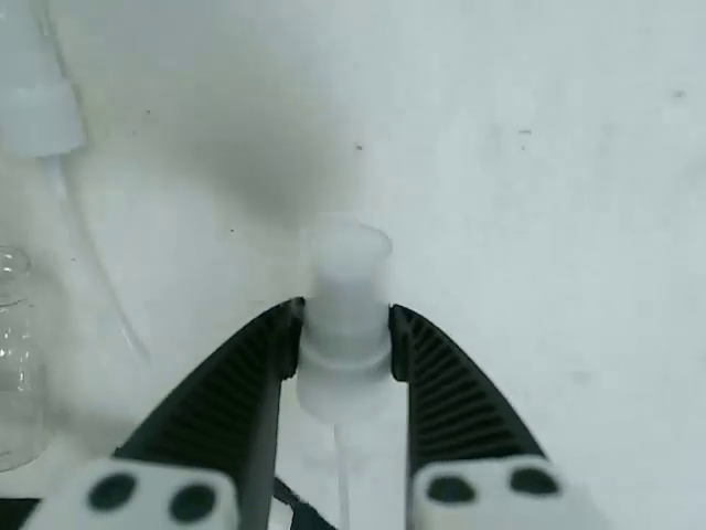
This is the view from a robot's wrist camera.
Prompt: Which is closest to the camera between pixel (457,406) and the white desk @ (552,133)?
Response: Pixel (457,406).

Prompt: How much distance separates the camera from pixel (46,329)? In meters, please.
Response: 0.204 m.

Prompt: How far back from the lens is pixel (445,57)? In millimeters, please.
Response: 125 mm.

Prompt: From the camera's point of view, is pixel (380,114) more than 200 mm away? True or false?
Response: False.

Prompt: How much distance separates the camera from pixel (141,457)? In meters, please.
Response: 0.082 m.

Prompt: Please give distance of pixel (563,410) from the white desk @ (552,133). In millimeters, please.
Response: 115 mm.

